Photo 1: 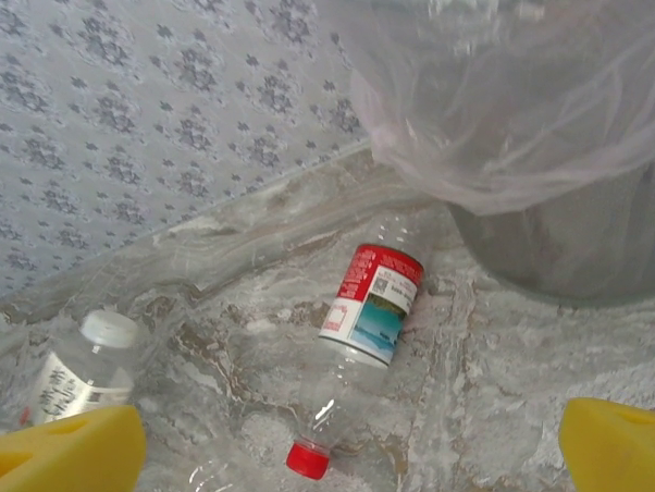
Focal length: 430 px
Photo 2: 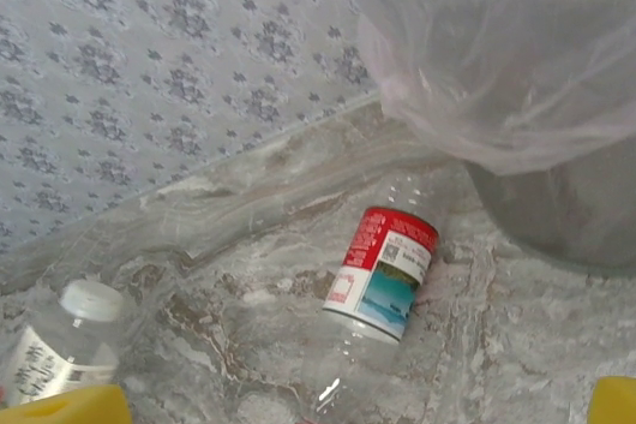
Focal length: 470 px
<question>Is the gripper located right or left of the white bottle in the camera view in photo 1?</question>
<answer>right</answer>
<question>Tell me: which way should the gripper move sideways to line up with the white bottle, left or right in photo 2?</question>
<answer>left</answer>
